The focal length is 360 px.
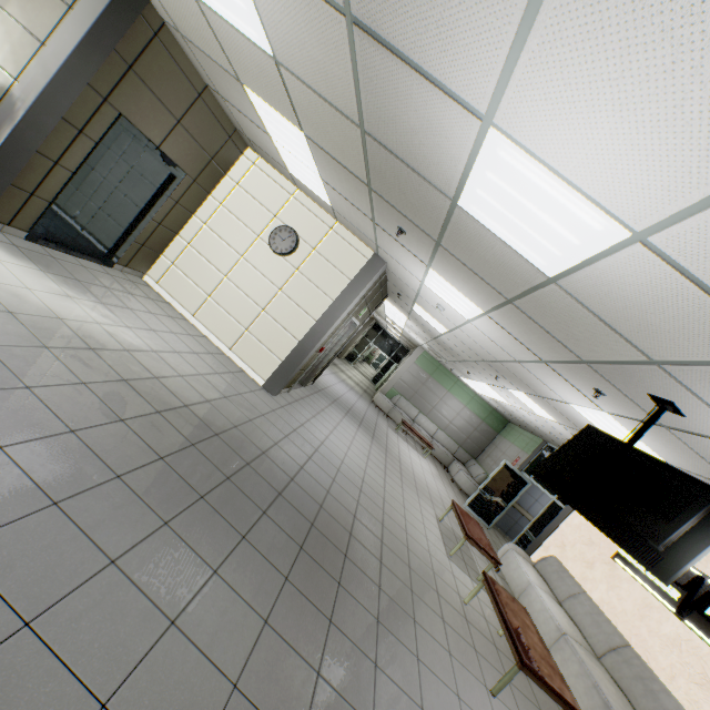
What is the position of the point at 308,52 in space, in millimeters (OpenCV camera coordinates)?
(-338, -2220, 2607)

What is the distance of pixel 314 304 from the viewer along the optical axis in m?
6.69

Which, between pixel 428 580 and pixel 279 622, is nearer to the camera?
pixel 279 622

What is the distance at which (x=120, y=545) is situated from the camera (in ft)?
7.27

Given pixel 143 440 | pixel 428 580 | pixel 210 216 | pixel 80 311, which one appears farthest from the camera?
pixel 210 216

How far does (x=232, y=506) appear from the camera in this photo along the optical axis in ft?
10.8

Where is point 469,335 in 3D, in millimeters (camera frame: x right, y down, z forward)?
(2152, -364, 6652)

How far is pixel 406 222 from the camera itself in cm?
408

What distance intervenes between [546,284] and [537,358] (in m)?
2.15

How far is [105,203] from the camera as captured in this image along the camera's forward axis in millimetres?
5469

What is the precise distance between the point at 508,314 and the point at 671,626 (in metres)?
5.27

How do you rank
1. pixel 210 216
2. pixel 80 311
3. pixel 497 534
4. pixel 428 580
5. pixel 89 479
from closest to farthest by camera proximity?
pixel 89 479 → pixel 80 311 → pixel 428 580 → pixel 210 216 → pixel 497 534

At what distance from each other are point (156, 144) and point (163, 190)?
2.69 feet

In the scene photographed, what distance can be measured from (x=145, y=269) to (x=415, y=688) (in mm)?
7540

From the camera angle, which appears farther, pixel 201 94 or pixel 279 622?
pixel 201 94

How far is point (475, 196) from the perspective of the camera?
2615 mm

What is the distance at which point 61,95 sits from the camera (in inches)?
157

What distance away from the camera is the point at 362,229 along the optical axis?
580 centimetres

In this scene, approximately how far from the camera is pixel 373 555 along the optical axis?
4.41 meters

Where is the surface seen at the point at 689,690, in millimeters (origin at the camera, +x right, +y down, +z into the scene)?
(4218, 4232, 4477)

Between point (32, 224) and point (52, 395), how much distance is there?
336 centimetres

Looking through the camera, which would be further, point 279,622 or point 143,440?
point 143,440

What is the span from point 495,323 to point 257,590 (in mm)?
4085
